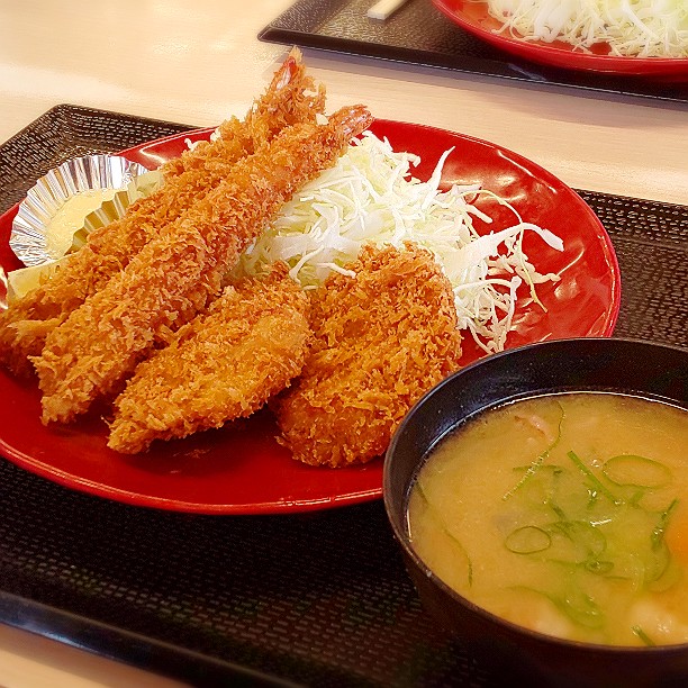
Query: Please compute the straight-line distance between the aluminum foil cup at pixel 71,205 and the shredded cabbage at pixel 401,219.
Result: 13.7 cm
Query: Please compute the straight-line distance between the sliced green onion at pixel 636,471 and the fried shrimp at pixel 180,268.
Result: 17.9 cm
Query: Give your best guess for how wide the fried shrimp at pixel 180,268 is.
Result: 2.8 cm
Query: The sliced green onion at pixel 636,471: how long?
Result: 1.8 cm
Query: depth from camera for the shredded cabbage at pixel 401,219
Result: 50.8 cm
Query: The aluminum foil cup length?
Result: 6.0 cm
